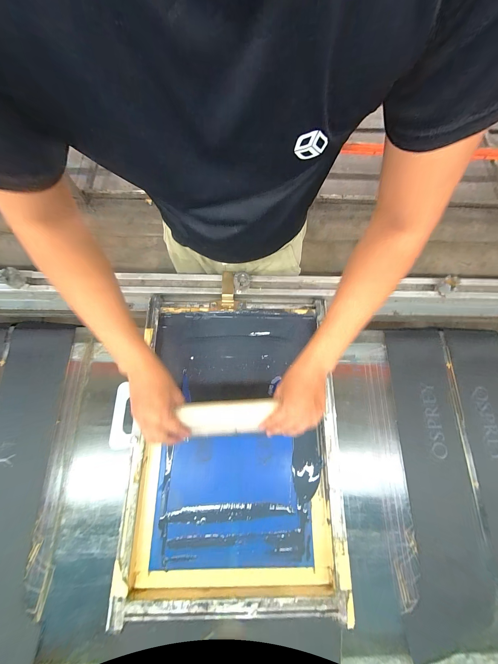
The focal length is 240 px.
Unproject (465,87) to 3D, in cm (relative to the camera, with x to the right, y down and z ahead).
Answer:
(17.3, -19.5, 19.1)

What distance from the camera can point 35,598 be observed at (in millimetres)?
399

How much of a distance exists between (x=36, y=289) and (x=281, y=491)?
2.234ft

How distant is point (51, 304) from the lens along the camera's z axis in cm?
55.3

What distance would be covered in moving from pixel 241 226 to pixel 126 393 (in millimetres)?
366

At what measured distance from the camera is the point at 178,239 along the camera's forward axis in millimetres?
490

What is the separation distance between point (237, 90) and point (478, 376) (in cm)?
70.7

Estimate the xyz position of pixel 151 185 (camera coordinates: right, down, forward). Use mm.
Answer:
(-113, -169, 276)

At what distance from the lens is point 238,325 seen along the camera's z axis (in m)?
0.557

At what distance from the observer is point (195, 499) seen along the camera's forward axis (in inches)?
18.00

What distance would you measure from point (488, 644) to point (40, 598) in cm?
74.7

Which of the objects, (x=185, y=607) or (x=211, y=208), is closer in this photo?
(x=211, y=208)

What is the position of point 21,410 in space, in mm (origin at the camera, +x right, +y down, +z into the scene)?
(-508, 176, 534)

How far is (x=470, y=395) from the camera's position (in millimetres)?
529

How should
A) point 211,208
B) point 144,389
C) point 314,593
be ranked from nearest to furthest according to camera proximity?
point 211,208 < point 144,389 < point 314,593

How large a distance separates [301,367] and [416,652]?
0.507m

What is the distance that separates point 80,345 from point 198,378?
27.7 centimetres

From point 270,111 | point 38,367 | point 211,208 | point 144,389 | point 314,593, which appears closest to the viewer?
point 270,111

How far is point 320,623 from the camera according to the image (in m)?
0.413

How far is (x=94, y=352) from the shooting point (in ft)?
1.749

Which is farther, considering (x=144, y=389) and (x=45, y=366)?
(x=45, y=366)

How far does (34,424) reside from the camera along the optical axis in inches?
21.81
